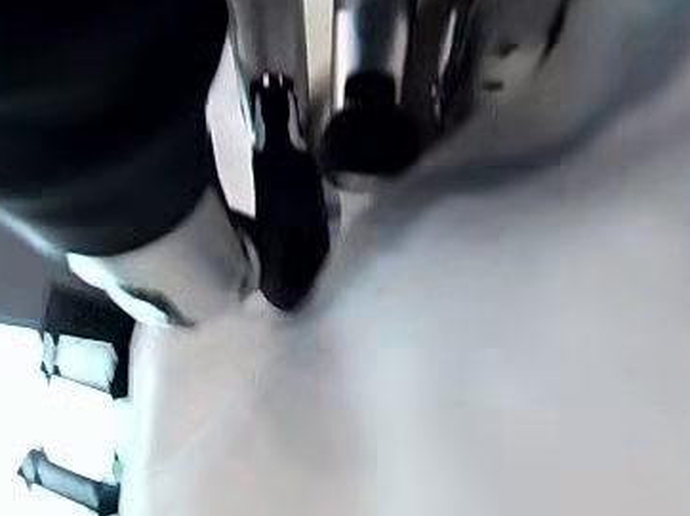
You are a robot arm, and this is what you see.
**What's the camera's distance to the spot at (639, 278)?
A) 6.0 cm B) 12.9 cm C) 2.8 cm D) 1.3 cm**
A

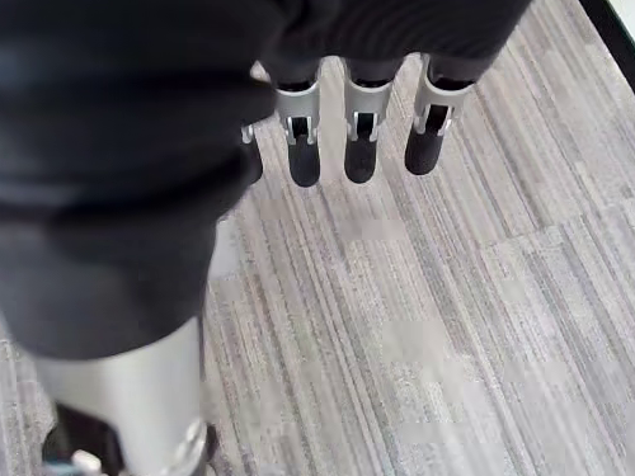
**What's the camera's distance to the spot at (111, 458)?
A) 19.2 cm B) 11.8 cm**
B

